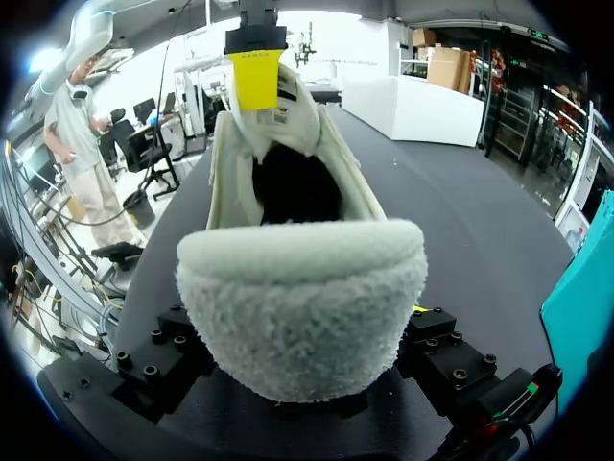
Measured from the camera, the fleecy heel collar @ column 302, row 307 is 4.1 cm away.
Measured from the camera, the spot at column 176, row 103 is 141.0 cm away.
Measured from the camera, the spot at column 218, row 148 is 8.1 cm away.
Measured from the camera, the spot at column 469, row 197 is 22.8 cm away.
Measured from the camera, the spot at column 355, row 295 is 4.3 cm away.
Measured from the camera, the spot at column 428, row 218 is 19.7 cm away.
